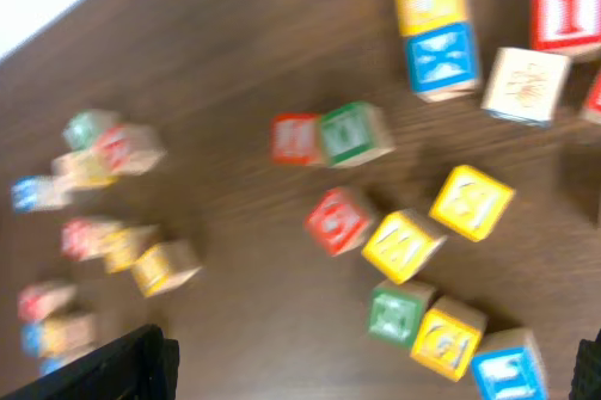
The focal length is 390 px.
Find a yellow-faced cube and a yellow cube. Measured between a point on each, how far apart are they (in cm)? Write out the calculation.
Yellow-faced cube: at (405, 240), depth ≈ 21.8 cm
Yellow cube: at (474, 197), depth ≈ 20.1 cm
Gap across the image ≈ 4.1 cm
Depth gap = 21.8 − 20.1 = 1.7 cm
Total distance = √(gap across the image² + depth gap²) = √(4.1² + 1.7²) = 4.4 cm
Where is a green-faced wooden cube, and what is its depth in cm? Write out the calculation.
Pixel: (353, 129)
Opposite edges: (323, 146), (382, 123)
Apparent size = √((382 − 323)² + (146 − 123)²) = 63 px
True size ≈ 3.9 cm
Distance from the camera = focal length × true size ÷ apparent size = 390 × 3.9 ÷ 63 = 24.1 cm
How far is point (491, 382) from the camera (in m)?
0.204
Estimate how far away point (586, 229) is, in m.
0.208
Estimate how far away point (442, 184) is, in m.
0.238
